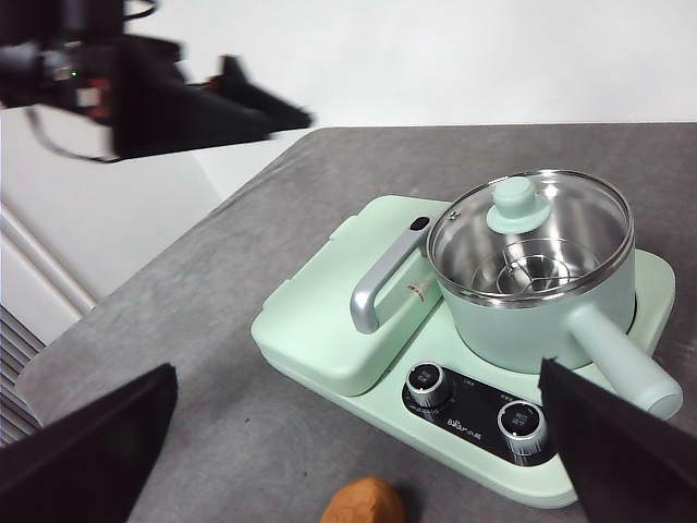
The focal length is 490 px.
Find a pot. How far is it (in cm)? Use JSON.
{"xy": [530, 253], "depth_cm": 38.7}
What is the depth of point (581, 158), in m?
0.68
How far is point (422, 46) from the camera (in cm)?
84.3
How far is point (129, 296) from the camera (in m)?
0.86
